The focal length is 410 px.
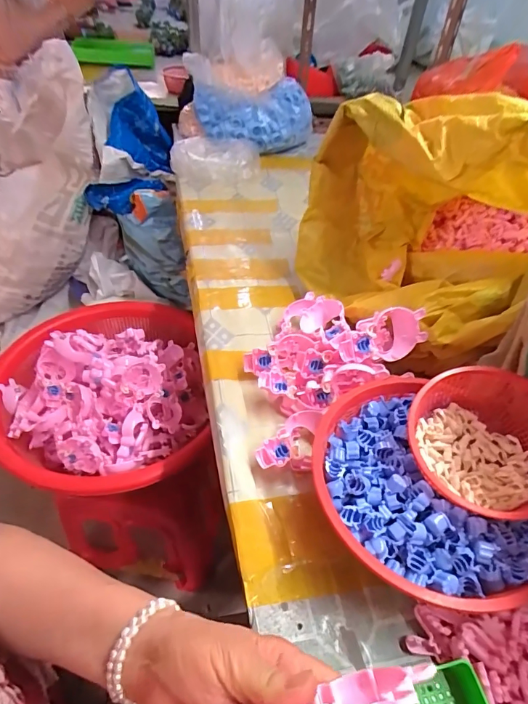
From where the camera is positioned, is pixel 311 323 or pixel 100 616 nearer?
pixel 100 616

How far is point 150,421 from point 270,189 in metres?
0.591

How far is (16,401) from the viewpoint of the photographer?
71.2cm

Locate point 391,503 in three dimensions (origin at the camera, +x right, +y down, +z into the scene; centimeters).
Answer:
(10.9, 13.2, 33.3)

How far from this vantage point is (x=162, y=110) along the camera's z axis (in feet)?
4.114

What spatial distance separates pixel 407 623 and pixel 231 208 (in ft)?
2.631

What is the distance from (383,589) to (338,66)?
4.764 feet

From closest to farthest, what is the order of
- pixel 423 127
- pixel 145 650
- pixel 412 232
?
pixel 145 650 → pixel 423 127 → pixel 412 232

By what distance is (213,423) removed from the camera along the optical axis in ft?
1.586

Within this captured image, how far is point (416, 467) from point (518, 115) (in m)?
0.341

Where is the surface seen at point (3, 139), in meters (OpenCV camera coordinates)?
(-0.651, -0.516, 1.099)

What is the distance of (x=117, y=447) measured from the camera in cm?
66.2

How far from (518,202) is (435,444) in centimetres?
29.7

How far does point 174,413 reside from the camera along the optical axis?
27.02 inches

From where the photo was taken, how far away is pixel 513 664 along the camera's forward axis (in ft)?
0.968

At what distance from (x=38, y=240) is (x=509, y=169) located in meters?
1.129

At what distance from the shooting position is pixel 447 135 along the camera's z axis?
45.7cm

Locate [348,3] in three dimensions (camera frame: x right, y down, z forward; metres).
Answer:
(0.222, -0.902, 1.208)

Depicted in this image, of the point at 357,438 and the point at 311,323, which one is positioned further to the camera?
the point at 311,323

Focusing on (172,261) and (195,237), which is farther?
(172,261)

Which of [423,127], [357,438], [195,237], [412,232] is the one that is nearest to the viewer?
[357,438]

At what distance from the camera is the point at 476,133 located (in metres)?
0.434

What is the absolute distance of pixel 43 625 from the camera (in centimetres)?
26.5
